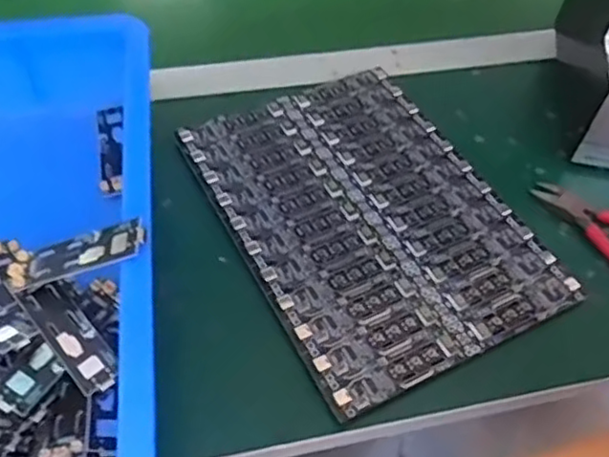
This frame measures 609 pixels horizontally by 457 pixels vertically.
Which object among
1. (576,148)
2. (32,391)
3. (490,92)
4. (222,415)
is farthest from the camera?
(490,92)

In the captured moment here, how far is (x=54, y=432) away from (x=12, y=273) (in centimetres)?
9.2

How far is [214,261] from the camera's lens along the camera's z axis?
0.434 m

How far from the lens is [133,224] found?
0.344 meters

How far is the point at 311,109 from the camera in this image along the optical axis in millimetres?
518

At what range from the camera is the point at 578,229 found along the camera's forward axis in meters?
0.464

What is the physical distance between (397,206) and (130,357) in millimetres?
228

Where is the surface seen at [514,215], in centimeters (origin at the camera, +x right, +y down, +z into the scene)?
(15.0, -0.9, 46.0)

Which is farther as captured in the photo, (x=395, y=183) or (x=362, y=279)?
(x=395, y=183)

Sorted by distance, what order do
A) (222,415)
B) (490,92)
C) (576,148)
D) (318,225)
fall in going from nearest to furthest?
(222,415) < (318,225) < (576,148) < (490,92)

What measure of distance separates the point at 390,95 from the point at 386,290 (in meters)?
0.191

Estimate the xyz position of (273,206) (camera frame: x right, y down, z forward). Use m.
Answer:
(-0.022, -0.016, 0.455)

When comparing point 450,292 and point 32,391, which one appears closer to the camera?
point 32,391

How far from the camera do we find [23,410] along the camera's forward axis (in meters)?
0.338

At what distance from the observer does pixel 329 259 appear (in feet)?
1.409

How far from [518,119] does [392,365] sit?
0.264 meters

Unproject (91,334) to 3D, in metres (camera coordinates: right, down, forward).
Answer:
(-0.120, 0.059, 0.362)

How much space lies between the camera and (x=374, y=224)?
0.452m

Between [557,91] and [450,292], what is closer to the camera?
[450,292]

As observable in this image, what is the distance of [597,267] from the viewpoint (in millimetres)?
448

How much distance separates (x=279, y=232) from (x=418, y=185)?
0.371 ft

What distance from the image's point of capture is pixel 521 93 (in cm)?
55.4

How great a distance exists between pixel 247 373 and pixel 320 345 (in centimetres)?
5.0
